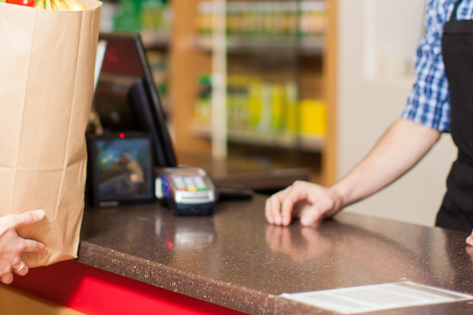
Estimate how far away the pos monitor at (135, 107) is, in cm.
264.3
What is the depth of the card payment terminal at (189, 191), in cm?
237.5
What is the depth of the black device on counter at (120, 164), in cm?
252.3
